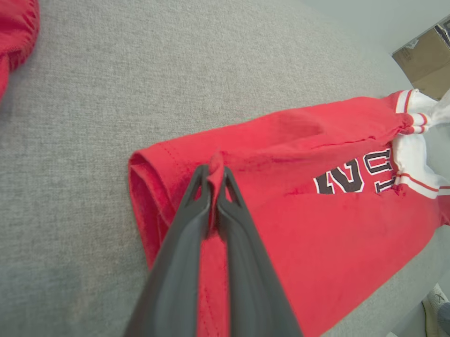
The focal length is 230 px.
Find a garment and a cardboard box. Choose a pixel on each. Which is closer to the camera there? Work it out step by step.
Garment: pixel (350, 202), depth ≈ 19.9 cm
Cardboard box: pixel (433, 64), depth ≈ 87.3 cm
Comparison: 19.9 < 87.3
Answer: garment
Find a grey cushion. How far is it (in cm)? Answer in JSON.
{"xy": [148, 71], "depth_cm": 14.6}
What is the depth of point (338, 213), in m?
0.189
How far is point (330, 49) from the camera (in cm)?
29.8
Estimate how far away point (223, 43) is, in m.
0.190
